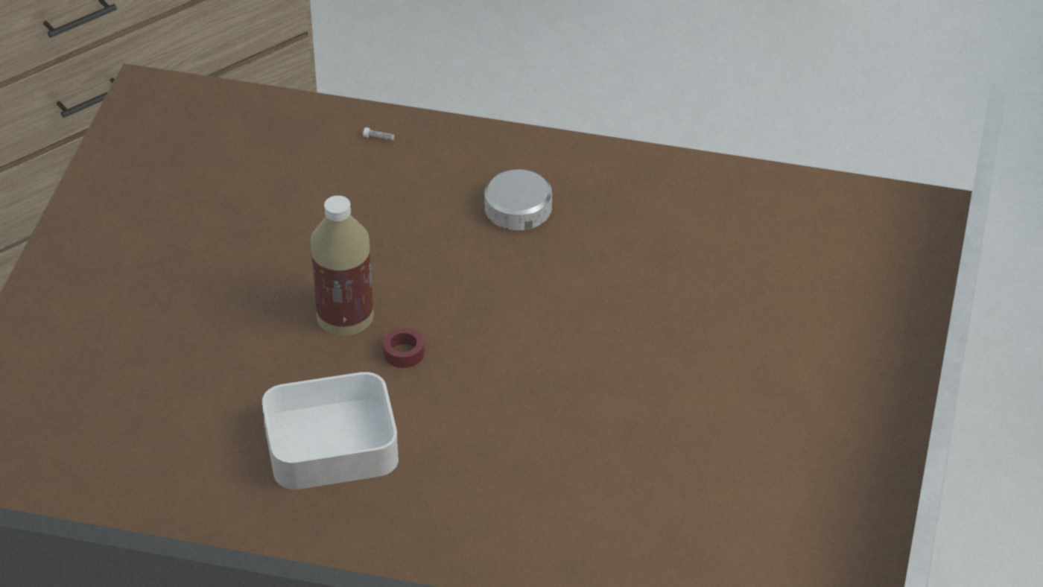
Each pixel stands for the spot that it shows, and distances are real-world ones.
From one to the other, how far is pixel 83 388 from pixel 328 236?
346 mm

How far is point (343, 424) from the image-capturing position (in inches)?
122.74

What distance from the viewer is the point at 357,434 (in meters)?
3.106

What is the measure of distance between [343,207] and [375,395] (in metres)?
0.224

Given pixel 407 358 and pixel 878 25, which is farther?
pixel 878 25

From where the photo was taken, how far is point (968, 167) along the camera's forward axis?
4.819 meters

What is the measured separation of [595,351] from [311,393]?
349 mm

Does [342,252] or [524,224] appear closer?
[342,252]

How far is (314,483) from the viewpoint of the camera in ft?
10.002

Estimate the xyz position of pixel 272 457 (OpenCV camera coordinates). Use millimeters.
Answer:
(-284, 187, 3040)

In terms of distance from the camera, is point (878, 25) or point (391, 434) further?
point (878, 25)

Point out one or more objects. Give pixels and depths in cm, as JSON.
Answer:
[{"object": "tray", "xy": [330, 430], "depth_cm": 311.1}, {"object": "can", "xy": [518, 200], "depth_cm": 334.8}]

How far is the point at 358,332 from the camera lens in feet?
10.599

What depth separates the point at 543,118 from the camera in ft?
16.153

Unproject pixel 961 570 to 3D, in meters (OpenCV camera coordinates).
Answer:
(0.684, 0.431, 4.146)

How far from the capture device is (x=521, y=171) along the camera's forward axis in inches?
133.32

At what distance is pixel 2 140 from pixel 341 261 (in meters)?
1.322

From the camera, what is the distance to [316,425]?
3.117 metres
